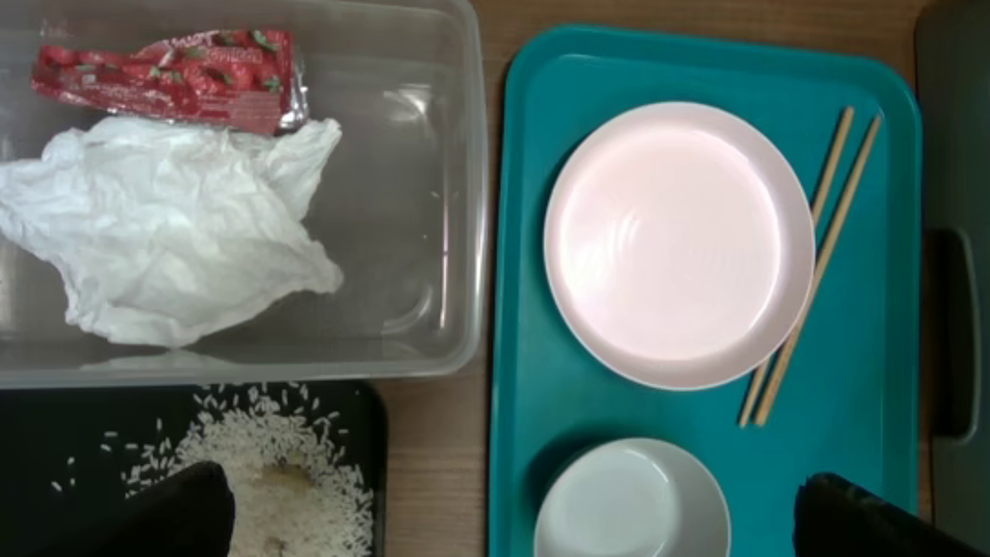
### Is the red wrapper at (210, 77) on the left or right of the gripper as seen in the photo?
A) left B) right
A

### I need to point straight at the black tray at (2, 514). How much left/right, how much up/down?
A) left by 11.5 in, up by 7.5 in B) left by 11.5 in, down by 7.5 in C) right by 11.5 in, up by 7.5 in D) right by 11.5 in, down by 7.5 in
B

### Approach-axis distance from fingertips to the black tray at (2, 514), please.
A) 6.7 in B) 3.8 in
A

### Up or down from the gripper's aim in the wrist cam: how far to the red wrapper at (210, 77)?
A) up by 1.3 in B) down by 1.3 in
A

